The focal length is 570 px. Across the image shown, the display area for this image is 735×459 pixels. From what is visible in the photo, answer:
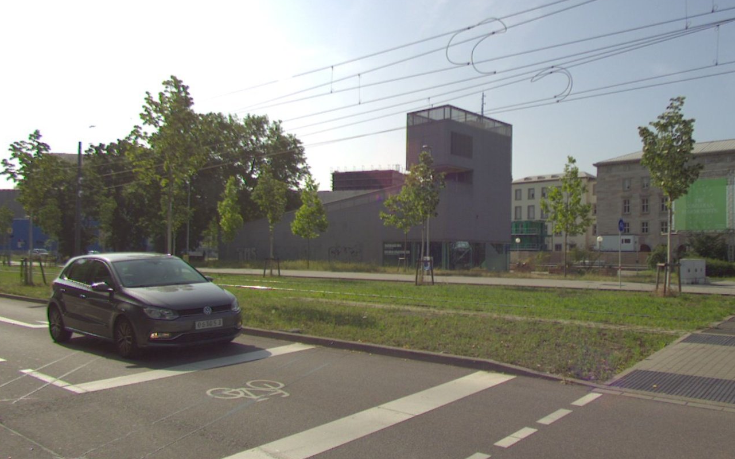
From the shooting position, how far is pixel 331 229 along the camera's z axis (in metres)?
56.9

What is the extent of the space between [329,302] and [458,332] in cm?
637

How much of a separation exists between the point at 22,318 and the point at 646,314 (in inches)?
552

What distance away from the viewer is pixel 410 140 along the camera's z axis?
49.4 meters

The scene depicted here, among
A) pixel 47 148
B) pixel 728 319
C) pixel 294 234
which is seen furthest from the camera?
pixel 294 234

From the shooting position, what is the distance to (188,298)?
27.8 feet

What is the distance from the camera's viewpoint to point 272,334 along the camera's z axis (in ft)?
31.3

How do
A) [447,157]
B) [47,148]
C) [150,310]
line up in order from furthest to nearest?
[447,157], [47,148], [150,310]

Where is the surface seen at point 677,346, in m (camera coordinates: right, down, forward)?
(4.31, 1.59, 7.55)

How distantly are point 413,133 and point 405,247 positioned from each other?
11.4 m

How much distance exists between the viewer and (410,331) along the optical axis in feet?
30.6

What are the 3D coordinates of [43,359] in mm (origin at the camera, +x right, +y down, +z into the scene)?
(-4458, 1757, 8401)

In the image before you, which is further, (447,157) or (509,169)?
(509,169)

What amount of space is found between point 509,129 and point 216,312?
47.7 meters

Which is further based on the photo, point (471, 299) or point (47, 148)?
point (47, 148)

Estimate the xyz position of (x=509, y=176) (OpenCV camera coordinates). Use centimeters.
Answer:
(1330, -484, 5242)

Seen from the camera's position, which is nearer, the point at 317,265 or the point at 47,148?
the point at 47,148

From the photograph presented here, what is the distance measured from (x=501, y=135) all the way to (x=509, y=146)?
5.08 feet

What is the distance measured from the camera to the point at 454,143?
154 ft

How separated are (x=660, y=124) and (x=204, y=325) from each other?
601 inches

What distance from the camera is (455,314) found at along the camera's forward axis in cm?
1161

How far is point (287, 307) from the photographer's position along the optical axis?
13352mm

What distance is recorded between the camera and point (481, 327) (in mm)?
9640
